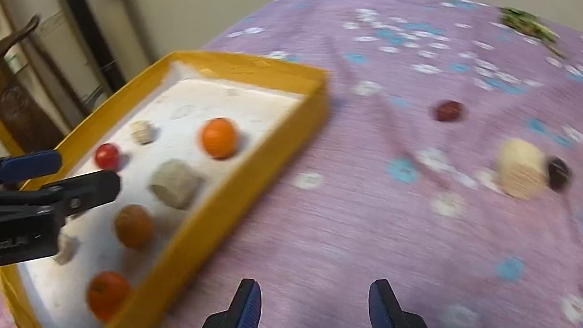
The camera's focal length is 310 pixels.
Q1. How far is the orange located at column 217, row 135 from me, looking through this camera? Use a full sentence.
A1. In camera coordinates, the orange located at column 217, row 135 has a depth of 23.6 cm.

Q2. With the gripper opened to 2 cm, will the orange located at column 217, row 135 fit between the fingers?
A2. no

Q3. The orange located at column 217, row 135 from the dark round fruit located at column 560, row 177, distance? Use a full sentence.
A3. Taking depth into account, the orange located at column 217, row 135 and the dark round fruit located at column 560, row 177 are 27.2 cm apart.

